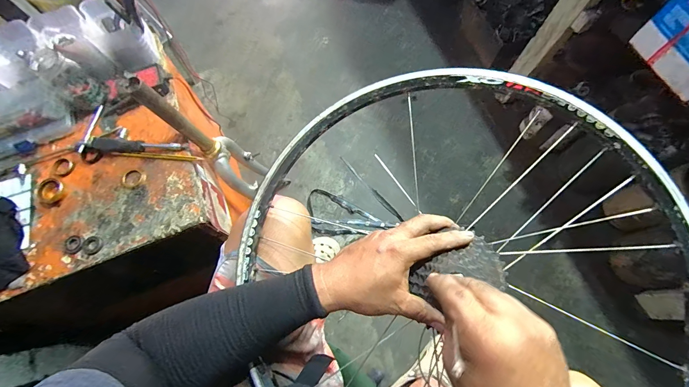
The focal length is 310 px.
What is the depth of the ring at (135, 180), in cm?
55.6
